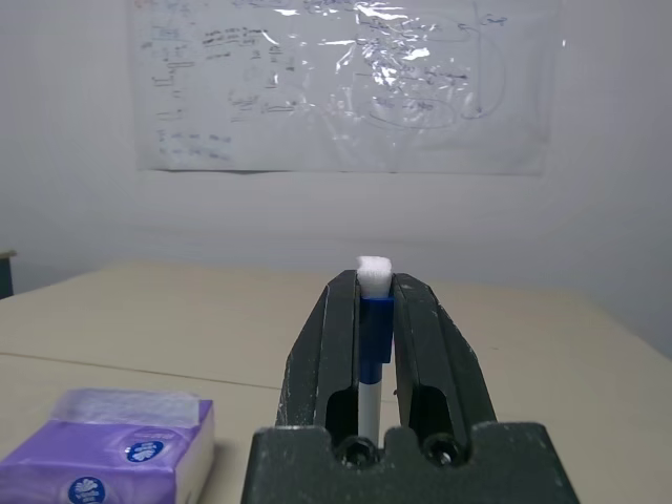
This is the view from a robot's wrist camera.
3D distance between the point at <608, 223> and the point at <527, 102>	42 cm.
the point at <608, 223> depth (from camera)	118 cm.
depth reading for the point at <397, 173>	122 cm.
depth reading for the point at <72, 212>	149 cm.
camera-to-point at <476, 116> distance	116 cm.
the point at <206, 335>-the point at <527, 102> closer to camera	The point at <206, 335>.
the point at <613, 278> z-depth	122 cm.
